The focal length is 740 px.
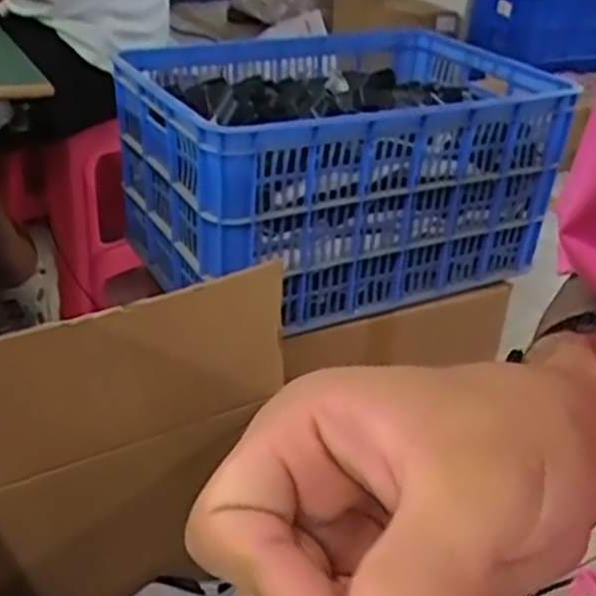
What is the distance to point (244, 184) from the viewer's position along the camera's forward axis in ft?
2.747

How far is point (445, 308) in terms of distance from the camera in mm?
1075

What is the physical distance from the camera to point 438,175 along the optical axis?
985 mm

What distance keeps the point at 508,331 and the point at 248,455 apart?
39.88 inches

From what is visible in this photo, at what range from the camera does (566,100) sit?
40.40 inches

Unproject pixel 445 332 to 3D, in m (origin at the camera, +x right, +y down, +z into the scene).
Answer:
(0.213, 0.049, 1.076)

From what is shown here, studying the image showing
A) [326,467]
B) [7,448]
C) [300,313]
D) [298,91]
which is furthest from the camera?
[298,91]

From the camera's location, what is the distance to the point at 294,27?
1.882 meters

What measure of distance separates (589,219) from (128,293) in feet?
4.942

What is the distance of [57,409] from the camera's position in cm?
74.6

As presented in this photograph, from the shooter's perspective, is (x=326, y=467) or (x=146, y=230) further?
(x=146, y=230)

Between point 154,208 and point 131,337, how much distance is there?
1.103ft

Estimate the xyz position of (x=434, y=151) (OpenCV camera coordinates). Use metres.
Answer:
(0.176, -0.189, 0.959)

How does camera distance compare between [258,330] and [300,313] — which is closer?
[258,330]

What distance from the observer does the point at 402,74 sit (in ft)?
4.168

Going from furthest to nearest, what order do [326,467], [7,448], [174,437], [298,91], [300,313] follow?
[298,91], [300,313], [174,437], [7,448], [326,467]

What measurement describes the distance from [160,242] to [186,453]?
0.330 metres

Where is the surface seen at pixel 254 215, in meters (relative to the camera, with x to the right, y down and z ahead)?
(-0.050, -0.096, 0.867)

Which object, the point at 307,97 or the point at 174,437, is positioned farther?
the point at 307,97

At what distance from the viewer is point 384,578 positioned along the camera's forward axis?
15.4 centimetres

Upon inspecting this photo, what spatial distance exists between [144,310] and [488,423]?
59.0 cm

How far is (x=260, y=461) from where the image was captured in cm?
18.2

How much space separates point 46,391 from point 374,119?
1.583 feet
